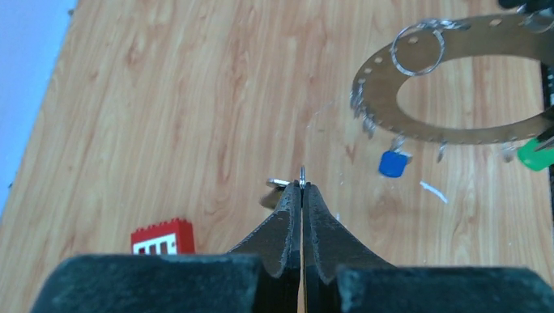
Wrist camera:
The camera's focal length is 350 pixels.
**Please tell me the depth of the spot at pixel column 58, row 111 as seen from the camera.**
573 mm

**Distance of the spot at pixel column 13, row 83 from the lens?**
573 mm

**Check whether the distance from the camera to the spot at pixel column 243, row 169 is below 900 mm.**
yes

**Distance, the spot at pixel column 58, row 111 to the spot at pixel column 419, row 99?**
536 mm

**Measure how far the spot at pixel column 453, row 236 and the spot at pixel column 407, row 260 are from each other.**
53 mm

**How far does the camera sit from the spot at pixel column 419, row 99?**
395 mm

